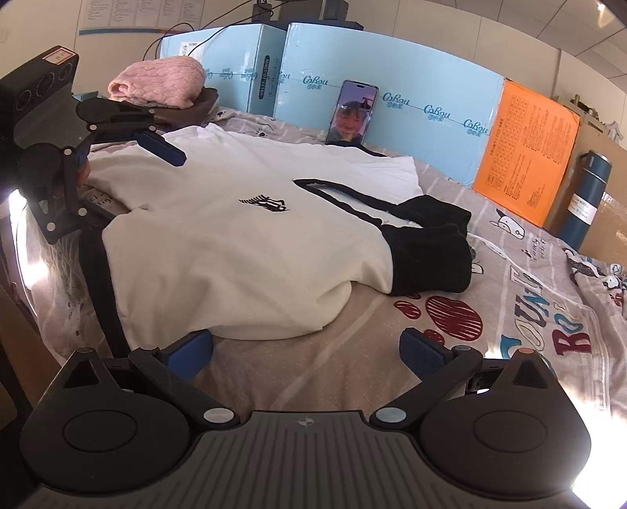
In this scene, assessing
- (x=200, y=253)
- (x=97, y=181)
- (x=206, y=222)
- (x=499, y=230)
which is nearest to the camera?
(x=200, y=253)

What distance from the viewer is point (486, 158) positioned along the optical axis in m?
0.546

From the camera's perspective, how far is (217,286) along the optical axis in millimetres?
153

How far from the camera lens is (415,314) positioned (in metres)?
0.183

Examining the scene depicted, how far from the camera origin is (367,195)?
1.116 ft

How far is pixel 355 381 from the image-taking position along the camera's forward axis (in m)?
0.137

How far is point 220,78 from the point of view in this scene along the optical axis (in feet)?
2.153

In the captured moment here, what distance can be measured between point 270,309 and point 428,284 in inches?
4.80

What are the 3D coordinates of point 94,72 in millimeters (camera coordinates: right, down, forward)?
(-1541, -1394, 1394)

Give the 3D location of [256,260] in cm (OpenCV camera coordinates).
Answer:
(-2.7, -0.1, 16.8)

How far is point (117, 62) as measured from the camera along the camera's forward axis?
4.972 feet

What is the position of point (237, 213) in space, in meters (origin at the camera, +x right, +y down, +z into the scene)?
(-0.053, -0.039, 0.230)

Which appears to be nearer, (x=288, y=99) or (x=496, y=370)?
(x=496, y=370)

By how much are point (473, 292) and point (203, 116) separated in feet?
1.932

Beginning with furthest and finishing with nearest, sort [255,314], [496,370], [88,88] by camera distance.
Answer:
[88,88] > [255,314] > [496,370]

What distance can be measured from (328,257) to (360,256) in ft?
0.073

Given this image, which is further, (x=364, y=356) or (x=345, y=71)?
(x=345, y=71)

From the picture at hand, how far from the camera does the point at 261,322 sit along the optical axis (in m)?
0.144

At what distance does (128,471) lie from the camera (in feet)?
0.111

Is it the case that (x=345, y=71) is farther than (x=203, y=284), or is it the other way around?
(x=345, y=71)

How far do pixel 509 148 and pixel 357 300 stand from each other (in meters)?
0.597

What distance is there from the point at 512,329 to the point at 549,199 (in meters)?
0.516

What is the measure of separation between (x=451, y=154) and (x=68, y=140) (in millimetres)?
637
